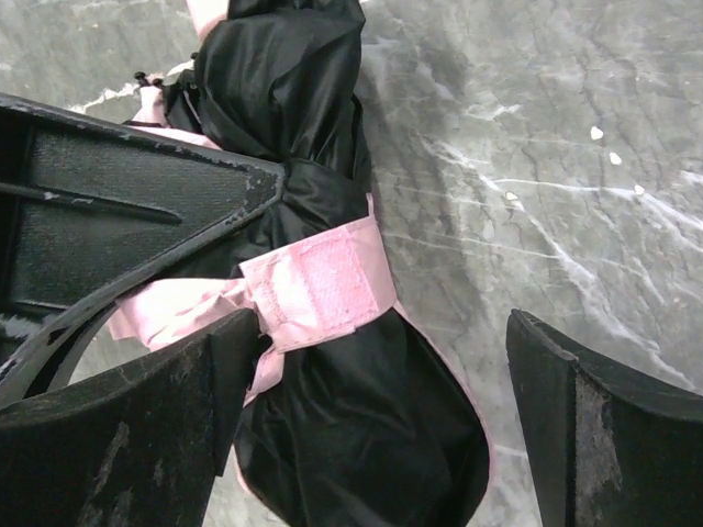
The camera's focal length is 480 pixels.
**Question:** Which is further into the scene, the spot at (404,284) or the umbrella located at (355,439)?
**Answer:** The spot at (404,284), it's more distant.

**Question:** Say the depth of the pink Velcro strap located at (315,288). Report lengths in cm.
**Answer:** About 14 cm.

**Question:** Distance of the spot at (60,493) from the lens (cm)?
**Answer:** 7 cm or so.

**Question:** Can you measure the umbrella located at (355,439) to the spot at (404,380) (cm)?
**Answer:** roughly 2 cm

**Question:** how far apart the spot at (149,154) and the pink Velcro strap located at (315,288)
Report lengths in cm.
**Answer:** About 6 cm, straight-line.

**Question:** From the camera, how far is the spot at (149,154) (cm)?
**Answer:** That's 15 cm.

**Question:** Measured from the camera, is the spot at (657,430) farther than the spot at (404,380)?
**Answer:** nope

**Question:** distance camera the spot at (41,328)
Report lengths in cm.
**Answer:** It's about 14 cm away.

